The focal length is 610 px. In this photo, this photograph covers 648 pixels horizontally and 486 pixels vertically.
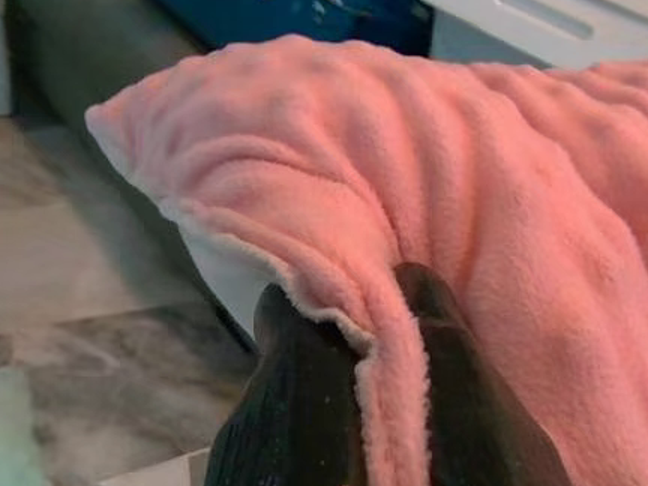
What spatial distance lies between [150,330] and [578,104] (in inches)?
42.25

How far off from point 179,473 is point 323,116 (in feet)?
3.079

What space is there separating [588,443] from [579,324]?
1.8cm

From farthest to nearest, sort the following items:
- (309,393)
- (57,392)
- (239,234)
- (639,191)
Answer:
(57,392) > (639,191) > (239,234) > (309,393)

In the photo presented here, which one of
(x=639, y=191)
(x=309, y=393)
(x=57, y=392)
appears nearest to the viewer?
(x=309, y=393)

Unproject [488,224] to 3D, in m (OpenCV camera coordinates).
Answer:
(0.029, -0.003, 0.108)

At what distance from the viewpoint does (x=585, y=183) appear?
133 millimetres

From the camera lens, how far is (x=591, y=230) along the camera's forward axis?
0.111 m

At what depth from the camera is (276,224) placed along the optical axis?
0.092 meters

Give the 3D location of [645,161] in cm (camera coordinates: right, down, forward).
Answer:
(6.8, -1.7, 13.0)

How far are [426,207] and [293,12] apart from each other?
84.5cm

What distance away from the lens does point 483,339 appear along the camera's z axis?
0.096 m

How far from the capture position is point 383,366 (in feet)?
0.213

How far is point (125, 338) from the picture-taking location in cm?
110.1

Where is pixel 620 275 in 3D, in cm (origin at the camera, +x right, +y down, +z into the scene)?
(5.1, 0.6, 10.5)

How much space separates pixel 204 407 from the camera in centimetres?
104.8

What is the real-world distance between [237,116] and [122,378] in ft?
3.283

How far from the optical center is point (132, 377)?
1043mm

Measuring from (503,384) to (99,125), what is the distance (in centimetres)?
13.0

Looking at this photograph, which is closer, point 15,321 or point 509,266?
point 509,266

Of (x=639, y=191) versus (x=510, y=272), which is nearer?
(x=510, y=272)

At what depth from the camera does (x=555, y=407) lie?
0.085 metres

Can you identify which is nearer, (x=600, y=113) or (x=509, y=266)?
(x=509, y=266)
